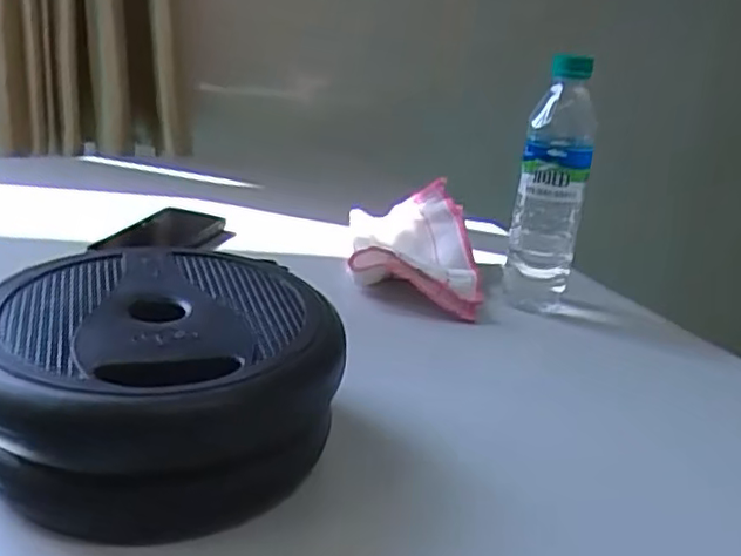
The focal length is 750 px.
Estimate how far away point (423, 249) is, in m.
0.69
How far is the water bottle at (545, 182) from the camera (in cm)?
66.8
